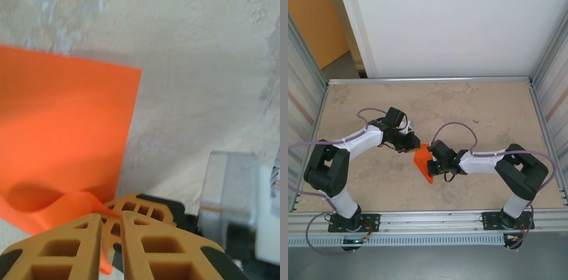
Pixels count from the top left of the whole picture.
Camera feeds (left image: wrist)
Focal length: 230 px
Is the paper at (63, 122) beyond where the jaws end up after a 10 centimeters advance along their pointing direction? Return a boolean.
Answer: False
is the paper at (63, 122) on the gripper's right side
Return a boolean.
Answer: False
